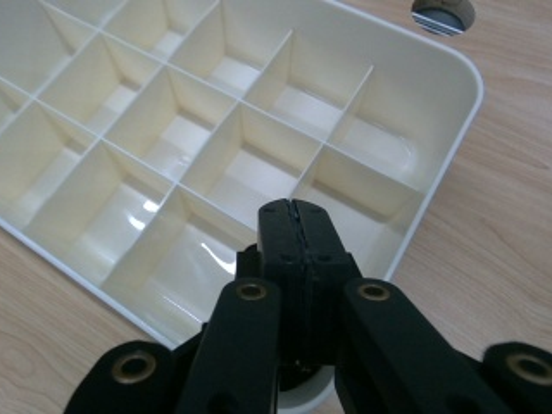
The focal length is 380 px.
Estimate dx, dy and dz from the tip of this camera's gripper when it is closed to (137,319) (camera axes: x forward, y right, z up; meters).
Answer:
(0.039, -0.060, -0.038)

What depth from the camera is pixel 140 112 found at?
23.8 cm

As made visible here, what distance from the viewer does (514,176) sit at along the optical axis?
0.845ft

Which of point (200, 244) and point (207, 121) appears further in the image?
point (207, 121)

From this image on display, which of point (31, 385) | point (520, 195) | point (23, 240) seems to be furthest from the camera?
point (520, 195)

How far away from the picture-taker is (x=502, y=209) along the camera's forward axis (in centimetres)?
24.9

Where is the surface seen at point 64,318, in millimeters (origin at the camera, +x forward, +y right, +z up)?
(226, -132, -70)

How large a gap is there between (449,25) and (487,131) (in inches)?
4.01

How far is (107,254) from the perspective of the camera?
238 millimetres

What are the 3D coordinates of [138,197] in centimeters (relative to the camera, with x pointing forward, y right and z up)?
(25.2, -9.5, 0.6)

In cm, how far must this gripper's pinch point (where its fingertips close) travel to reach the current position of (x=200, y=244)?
13.9

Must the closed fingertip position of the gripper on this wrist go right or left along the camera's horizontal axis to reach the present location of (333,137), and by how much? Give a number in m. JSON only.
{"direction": "right", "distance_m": 0.033}

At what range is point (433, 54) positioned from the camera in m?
0.21

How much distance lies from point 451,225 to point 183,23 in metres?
0.25

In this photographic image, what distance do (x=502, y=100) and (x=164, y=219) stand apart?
9.95 inches

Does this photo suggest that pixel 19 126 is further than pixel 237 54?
No

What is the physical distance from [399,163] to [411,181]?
0.052 feet

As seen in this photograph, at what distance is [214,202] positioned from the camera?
0.825ft

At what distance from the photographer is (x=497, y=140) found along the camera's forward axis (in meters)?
0.27

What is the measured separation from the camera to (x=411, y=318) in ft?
0.21

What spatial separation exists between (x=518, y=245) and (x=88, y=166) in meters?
0.27

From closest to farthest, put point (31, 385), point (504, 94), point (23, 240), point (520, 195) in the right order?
point (23, 240) → point (31, 385) → point (520, 195) → point (504, 94)

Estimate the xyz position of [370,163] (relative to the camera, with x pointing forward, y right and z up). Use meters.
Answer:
(0.261, 0.064, 0.030)

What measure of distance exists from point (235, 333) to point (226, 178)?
203mm

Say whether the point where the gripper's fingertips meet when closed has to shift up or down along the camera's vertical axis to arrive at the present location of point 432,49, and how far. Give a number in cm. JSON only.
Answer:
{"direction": "up", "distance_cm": 9.4}

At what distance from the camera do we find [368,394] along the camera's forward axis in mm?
66

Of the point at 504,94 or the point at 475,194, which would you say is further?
the point at 504,94
